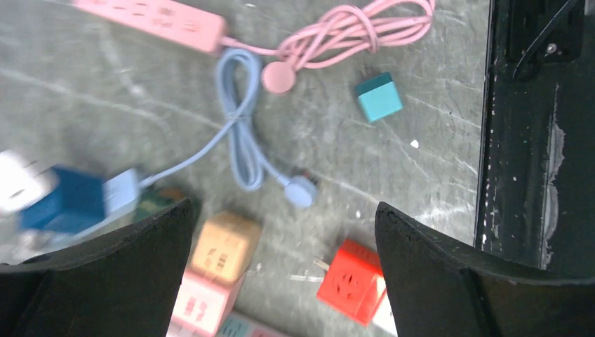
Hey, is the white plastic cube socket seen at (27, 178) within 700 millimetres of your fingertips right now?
Yep.

